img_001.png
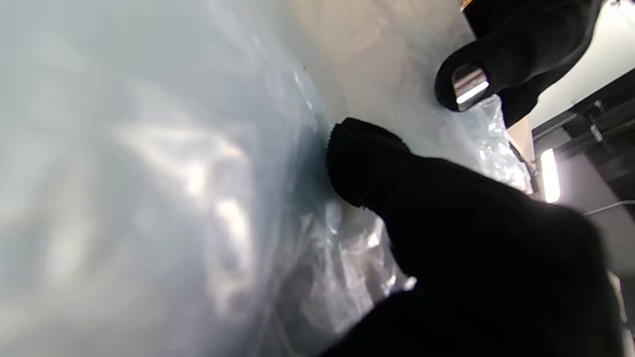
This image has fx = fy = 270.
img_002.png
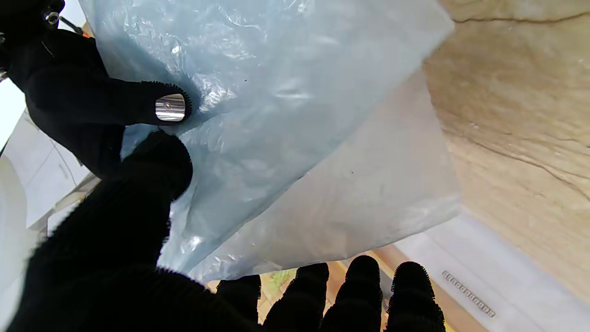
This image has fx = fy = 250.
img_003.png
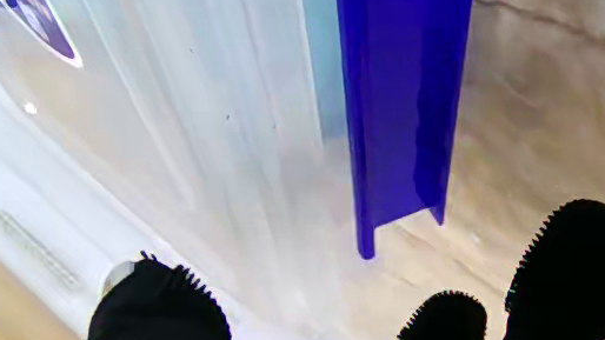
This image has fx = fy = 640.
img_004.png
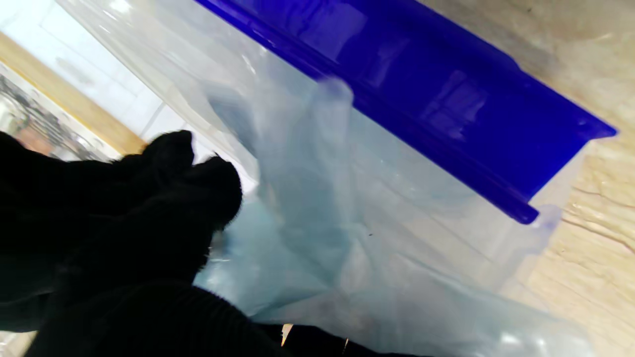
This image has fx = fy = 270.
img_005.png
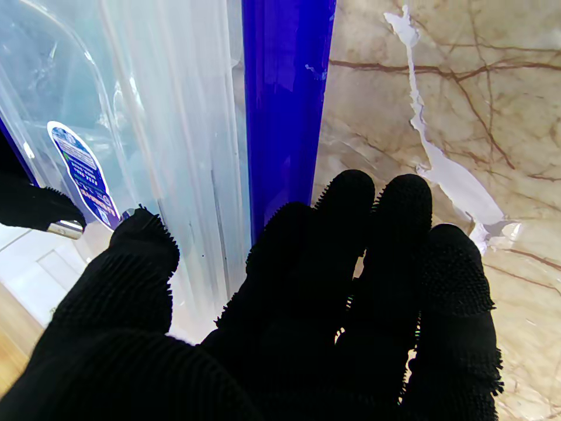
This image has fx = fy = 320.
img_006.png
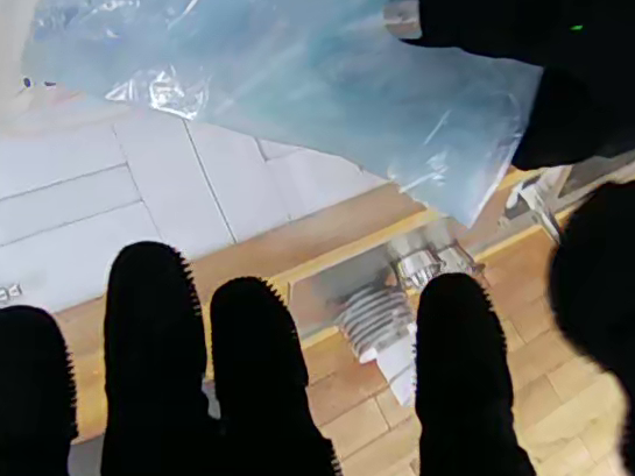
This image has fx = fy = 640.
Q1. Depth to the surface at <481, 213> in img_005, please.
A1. Roughly 0.4 ft.

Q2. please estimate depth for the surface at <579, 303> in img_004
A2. The surface at <579, 303> in img_004 sits about 0.6 ft away.

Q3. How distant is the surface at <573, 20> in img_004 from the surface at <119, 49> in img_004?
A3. Around 1.9 ft, point to point.

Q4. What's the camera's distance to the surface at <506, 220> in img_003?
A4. 0.7 ft from the camera.

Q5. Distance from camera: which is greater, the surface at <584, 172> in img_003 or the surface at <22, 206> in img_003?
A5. The surface at <22, 206> in img_003 is the more distant one.

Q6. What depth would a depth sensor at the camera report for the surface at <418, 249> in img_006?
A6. Roughly 1.7 ft.

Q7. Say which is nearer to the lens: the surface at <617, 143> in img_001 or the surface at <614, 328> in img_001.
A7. The surface at <614, 328> in img_001 sits closer.

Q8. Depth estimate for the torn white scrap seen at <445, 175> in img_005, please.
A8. Around 0.4 ft.

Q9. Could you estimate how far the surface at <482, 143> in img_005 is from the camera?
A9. Looks like 0.3 ft.

